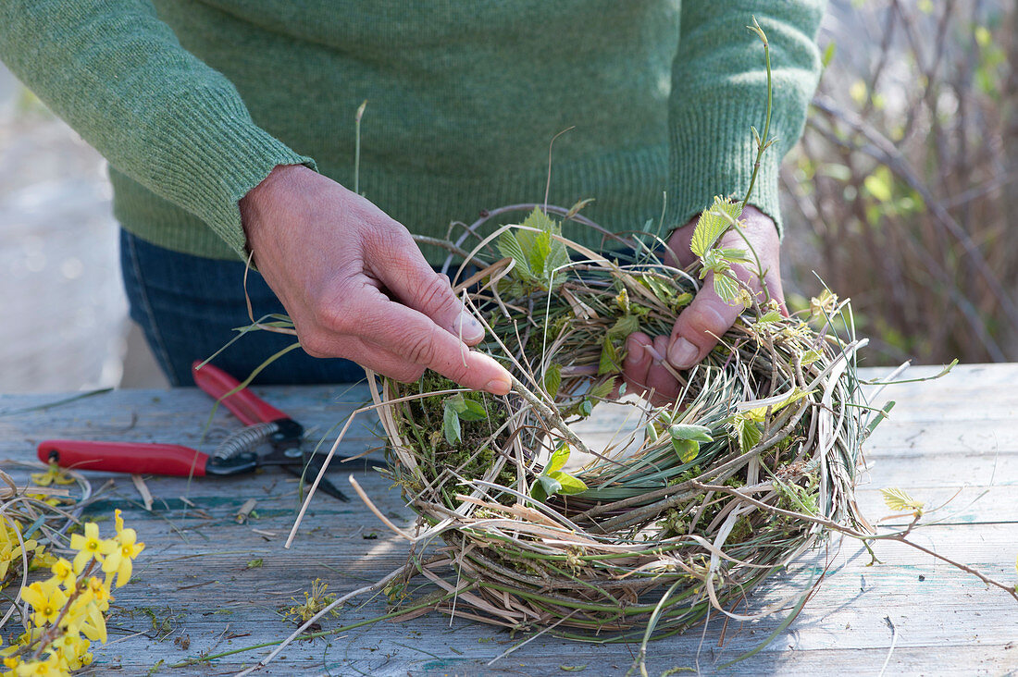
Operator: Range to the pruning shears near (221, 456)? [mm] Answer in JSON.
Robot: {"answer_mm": 563}
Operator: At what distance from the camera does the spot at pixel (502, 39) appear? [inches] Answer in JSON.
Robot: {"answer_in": 25.4}
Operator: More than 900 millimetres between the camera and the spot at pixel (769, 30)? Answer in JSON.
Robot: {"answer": false}
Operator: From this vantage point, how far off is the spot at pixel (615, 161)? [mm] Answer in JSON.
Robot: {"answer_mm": 696}
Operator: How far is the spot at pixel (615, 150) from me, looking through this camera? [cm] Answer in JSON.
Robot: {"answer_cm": 70.0}
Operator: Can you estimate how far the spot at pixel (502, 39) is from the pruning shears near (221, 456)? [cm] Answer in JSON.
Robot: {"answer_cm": 30.5}
